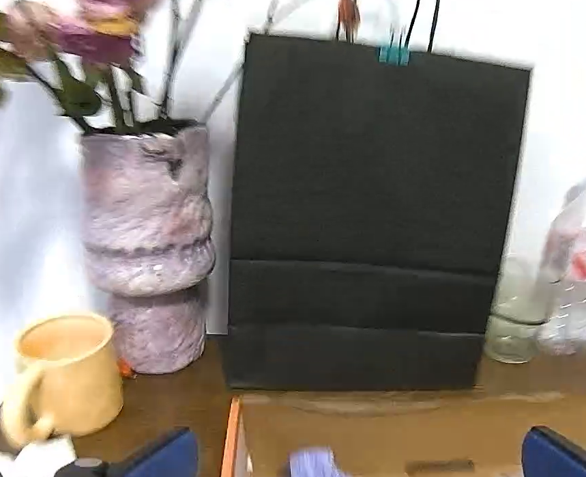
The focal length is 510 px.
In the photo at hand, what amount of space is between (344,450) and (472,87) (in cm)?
32.3

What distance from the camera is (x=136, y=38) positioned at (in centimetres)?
34.1

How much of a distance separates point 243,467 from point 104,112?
322mm

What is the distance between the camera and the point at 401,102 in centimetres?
42.6

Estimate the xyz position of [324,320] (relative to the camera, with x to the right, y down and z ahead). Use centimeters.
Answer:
(2.9, 7.8, 47.9)

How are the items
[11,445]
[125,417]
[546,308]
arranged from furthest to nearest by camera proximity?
[546,308]
[125,417]
[11,445]

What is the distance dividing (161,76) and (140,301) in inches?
9.27

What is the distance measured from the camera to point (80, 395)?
39.5 centimetres

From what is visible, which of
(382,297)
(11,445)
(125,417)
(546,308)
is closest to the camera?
(11,445)

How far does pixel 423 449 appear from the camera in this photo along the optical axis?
37.0cm

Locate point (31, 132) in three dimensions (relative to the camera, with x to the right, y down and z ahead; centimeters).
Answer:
(-31.4, -13.4, 54.6)

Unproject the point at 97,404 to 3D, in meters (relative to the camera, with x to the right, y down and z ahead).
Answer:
(-0.173, 0.137, 0.403)

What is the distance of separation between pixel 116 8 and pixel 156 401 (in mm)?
336

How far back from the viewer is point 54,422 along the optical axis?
387 mm

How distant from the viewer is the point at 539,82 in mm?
515

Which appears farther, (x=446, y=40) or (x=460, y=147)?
(x=446, y=40)

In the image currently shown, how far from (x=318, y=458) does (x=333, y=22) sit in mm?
389

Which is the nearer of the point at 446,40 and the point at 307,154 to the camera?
the point at 307,154

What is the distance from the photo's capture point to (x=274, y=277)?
46.6 centimetres

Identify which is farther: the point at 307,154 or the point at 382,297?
the point at 382,297

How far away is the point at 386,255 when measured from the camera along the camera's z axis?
1.516 feet

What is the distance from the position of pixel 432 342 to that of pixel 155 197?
29.8cm

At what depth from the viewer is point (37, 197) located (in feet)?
1.864
